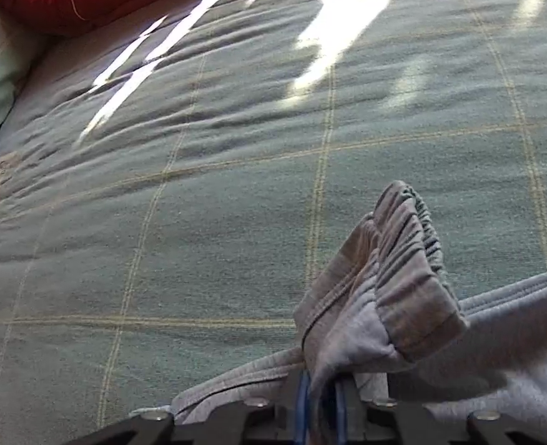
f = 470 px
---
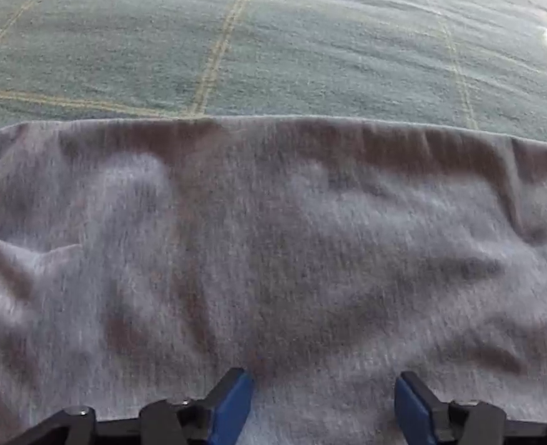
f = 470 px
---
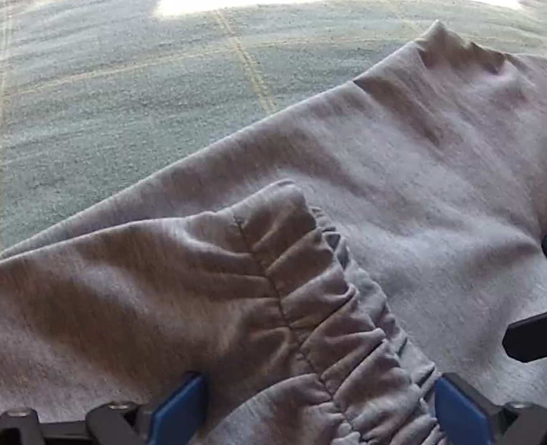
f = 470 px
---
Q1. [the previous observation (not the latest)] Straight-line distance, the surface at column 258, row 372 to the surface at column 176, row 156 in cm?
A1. 9.9

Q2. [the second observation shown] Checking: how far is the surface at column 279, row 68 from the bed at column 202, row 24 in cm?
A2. 6.8

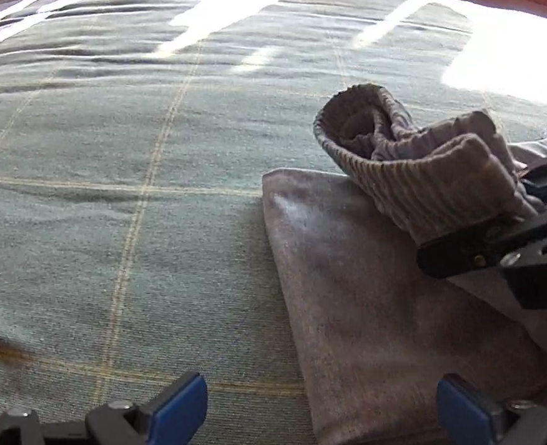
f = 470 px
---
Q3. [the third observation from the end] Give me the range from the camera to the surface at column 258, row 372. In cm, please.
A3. 15.8

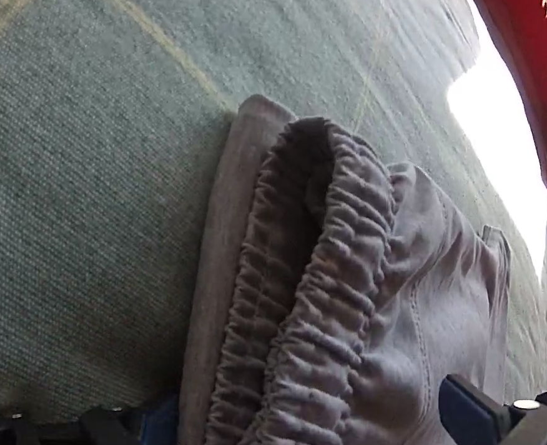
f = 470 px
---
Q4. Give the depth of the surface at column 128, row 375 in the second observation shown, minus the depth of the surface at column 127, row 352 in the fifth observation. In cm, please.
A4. 3.2

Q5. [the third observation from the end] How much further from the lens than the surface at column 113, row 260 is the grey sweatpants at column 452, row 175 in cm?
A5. 9.4

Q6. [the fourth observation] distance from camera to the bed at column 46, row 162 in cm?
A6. 35.6

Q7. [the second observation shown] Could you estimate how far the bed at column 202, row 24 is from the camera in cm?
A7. 28.9

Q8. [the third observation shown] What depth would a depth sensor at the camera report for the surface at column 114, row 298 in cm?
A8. 15.5

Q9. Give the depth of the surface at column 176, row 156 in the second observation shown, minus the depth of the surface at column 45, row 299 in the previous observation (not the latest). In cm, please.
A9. -6.5

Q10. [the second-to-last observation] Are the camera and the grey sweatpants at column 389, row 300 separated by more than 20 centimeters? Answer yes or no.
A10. Yes.

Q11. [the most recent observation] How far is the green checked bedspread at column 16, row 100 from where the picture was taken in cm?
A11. 10.4

